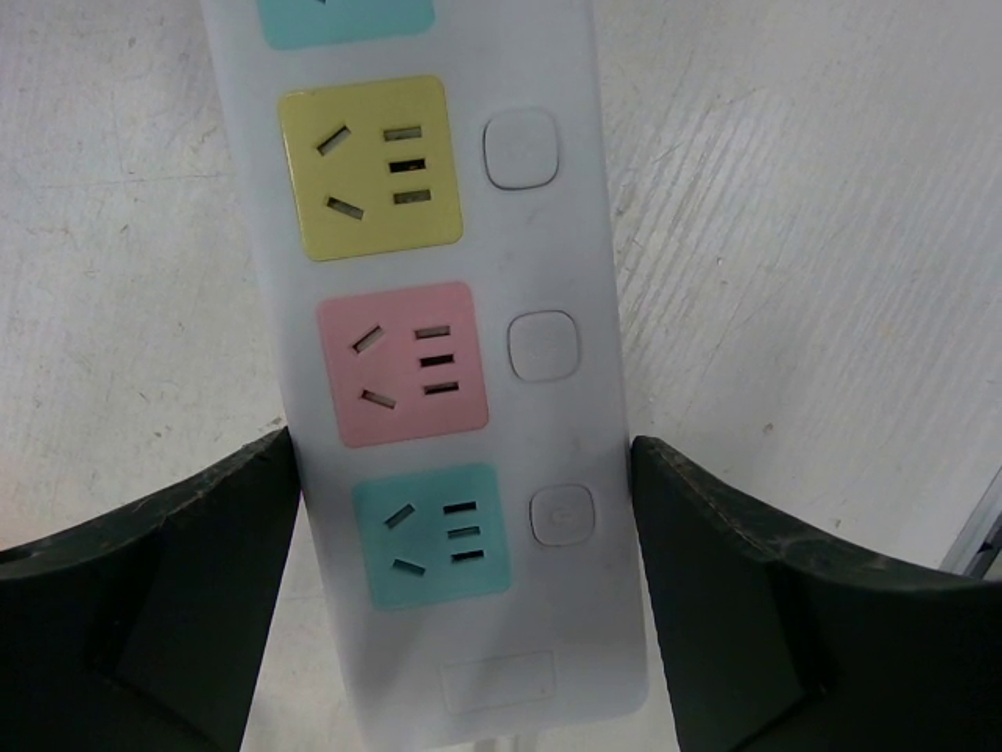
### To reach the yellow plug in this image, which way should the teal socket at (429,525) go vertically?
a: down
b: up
b

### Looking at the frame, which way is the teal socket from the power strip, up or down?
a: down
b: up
a

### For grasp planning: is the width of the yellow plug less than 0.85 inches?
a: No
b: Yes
a

